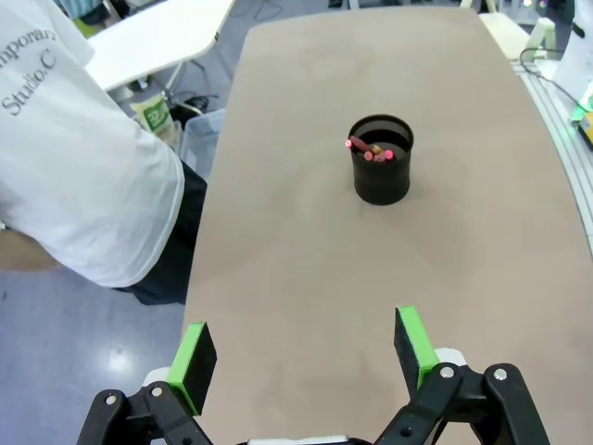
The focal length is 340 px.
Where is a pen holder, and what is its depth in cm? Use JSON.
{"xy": [382, 183], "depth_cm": 42.1}
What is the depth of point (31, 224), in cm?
42.4
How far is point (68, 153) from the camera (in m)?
0.430
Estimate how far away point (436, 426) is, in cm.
8.0
